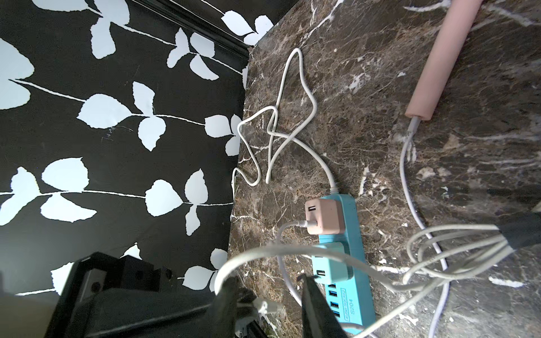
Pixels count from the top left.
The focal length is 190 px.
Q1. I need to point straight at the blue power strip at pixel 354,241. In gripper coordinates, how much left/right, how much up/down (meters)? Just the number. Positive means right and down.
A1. (0.112, 0.098)

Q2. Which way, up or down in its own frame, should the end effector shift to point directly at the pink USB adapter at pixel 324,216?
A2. down

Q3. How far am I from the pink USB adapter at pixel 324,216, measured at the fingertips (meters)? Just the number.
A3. 0.151

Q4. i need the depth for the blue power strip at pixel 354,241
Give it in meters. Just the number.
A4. 0.249

